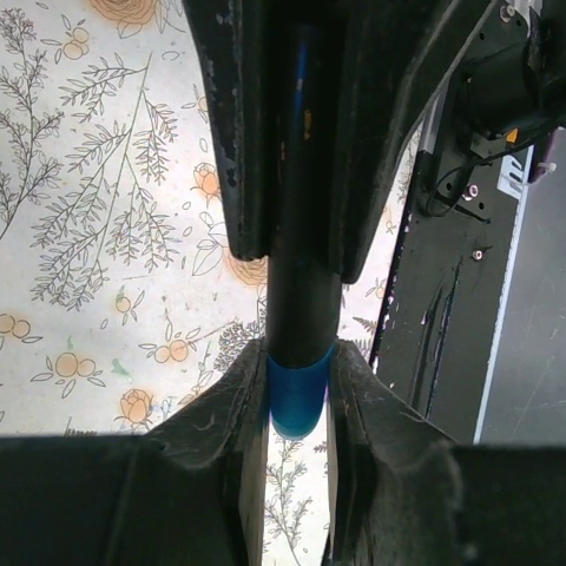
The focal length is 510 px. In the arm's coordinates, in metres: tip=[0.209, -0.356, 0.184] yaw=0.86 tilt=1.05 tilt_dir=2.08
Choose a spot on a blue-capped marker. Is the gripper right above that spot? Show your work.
Blue-capped marker: pixel (297, 386)
Where the gripper would land: (157, 341)
Gap right in the picture ≈ -0.014 m (measured in the arm's xy plane; from this camera angle, the point appears right of the landing spot)
Gap up in the picture ≈ -0.007 m
Picture right, in the arm's axes = (cos(yaw), sin(yaw)) = (cos(0.86), sin(0.86)) = (0.652, 0.758)
Picture up, in the arm's axes = (-sin(yaw), cos(yaw)) = (-0.758, 0.652)
Move = gap right × picture right + gap up × picture up = -0.014 × (0.652, 0.758) + (-0.007) × (-0.758, 0.652) = (-0.004, -0.015) m
Goal = tip + move = (0.209, -0.356) + (-0.004, -0.015) = (0.205, -0.371) m
Distance to move = √((-0.004)² + (-0.015)²) = 0.016 m
Lined up (within 0.02 m)? 0.016 < 0.02, so yes
